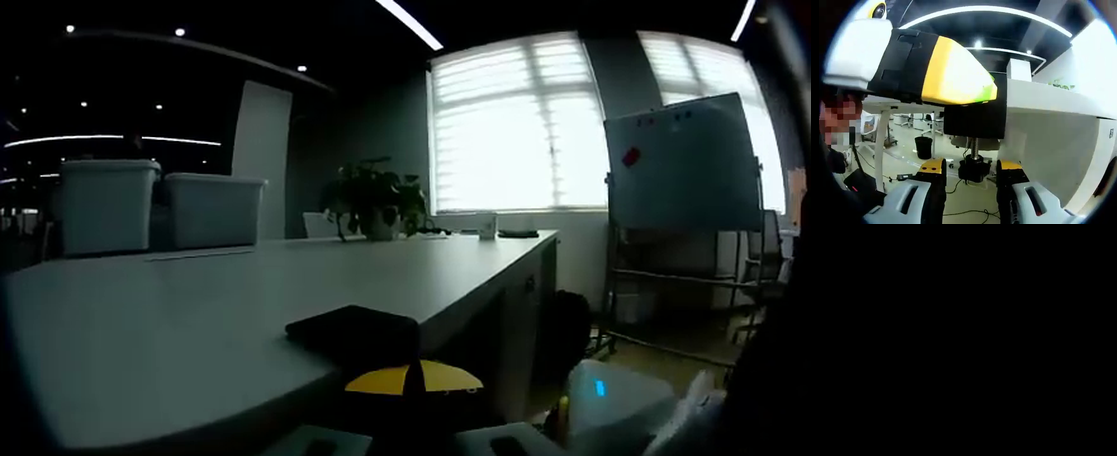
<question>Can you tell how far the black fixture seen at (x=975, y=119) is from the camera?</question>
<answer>7.0 cm</answer>
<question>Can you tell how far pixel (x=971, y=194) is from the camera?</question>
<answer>63.6 cm</answer>
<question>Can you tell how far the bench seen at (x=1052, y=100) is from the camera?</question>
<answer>6.6 cm</answer>
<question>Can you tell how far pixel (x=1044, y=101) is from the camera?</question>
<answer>6.6 cm</answer>
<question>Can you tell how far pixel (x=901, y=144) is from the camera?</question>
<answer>144.4 cm</answer>
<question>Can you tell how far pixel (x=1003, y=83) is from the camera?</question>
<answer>6.8 cm</answer>
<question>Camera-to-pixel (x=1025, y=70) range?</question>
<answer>281.3 cm</answer>
